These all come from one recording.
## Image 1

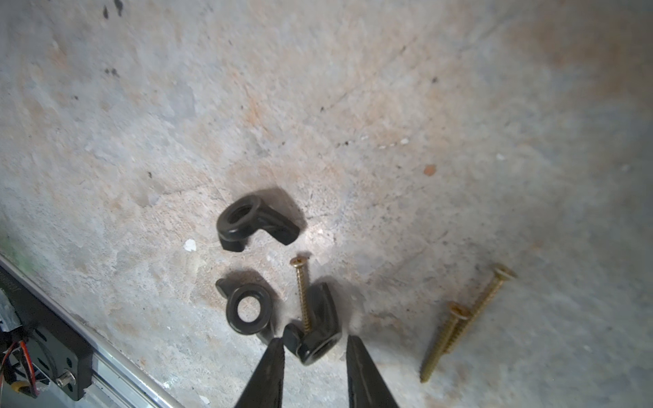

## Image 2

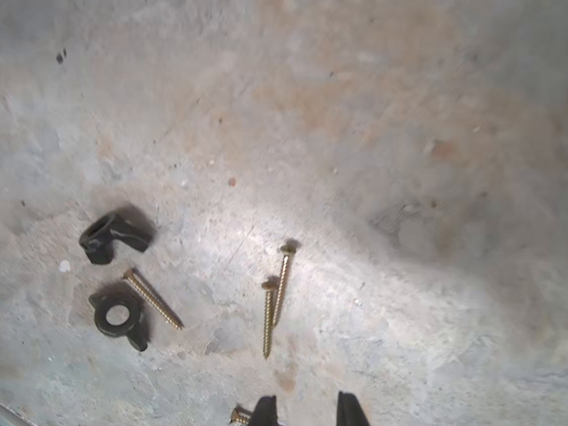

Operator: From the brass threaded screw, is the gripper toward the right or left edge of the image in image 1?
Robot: Left.
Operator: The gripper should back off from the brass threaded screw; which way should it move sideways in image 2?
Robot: Right.
